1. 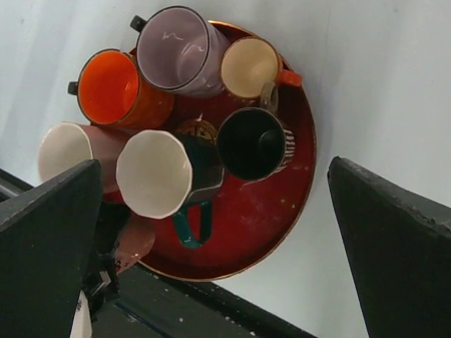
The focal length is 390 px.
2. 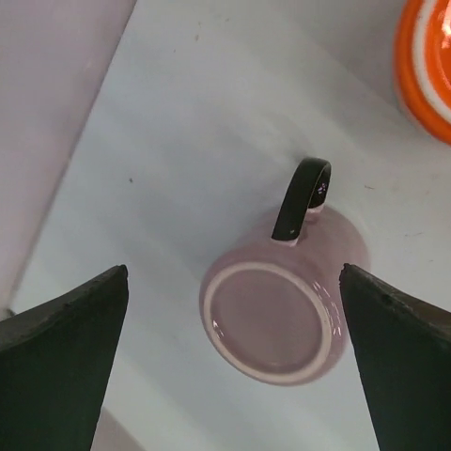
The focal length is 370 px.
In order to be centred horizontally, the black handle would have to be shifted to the left.
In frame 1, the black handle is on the left.
